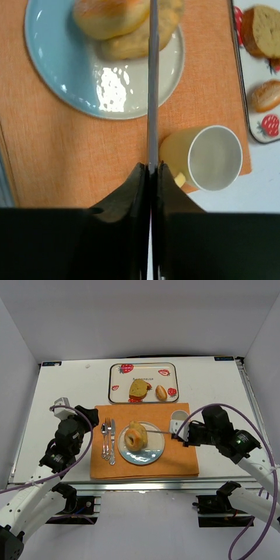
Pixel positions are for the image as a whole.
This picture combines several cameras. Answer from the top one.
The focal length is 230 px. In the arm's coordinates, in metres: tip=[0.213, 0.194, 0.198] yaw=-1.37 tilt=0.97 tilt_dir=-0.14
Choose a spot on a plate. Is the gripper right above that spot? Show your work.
Plate: at (53, 70)
Where the gripper would land: (100, 155)
Error right in the image ~ -0.060 m
Error up in the image ~ 0.106 m
Image right, in the arm's axes = (cos(yaw), sin(yaw)) = (cos(-1.37), sin(-1.37)) = (0.199, -0.980)
Image up, in the arm's axes = (-sin(yaw), cos(yaw)) = (0.980, 0.199)
Move = error right * image right + error up * image up = -0.060 * (0.199, -0.980) + 0.106 * (0.980, 0.199) = (0.092, 0.080) m
Goal = tip + move = (0.213, 0.194) + (0.092, 0.080) = (0.305, 0.274) m
Length of the move = sqrt(0.092**2 + 0.080**2) = 0.122 m
Lined up (within 0.02 m)? 0.122 >= 0.02, so no
